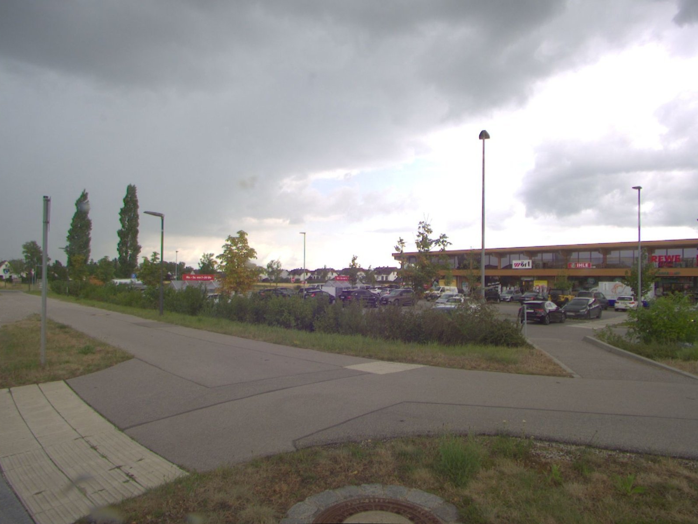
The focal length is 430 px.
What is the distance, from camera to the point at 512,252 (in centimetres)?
7626

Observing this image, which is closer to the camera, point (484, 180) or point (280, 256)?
point (484, 180)

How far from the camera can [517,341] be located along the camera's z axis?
9.66m

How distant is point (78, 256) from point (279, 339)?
5645 cm

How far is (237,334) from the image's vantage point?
11.5 m

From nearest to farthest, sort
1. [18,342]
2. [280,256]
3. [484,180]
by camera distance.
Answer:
[18,342], [484,180], [280,256]

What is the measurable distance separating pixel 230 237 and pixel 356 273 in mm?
23624

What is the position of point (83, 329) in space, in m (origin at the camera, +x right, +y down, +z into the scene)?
(-7.49, 1.82, 12.08)

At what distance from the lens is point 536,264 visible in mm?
71699

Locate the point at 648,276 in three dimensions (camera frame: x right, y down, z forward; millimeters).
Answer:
(18762, 860, 26737)

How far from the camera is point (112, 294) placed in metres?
34.7

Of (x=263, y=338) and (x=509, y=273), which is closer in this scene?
(x=263, y=338)

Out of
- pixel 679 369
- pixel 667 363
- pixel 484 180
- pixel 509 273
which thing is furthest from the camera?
pixel 509 273

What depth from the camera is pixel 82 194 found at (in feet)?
227

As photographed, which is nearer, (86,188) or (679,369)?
(679,369)

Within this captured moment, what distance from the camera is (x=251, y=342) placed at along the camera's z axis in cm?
1002

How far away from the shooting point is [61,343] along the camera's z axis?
29.5 ft

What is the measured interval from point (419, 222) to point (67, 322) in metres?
12.3

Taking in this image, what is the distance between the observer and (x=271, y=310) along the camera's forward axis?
17.2 m

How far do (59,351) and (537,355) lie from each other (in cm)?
919

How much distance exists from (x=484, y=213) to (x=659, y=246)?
187ft

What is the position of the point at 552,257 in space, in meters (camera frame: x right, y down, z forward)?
(33.96, -0.61, 71.19)

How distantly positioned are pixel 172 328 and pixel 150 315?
4948 millimetres
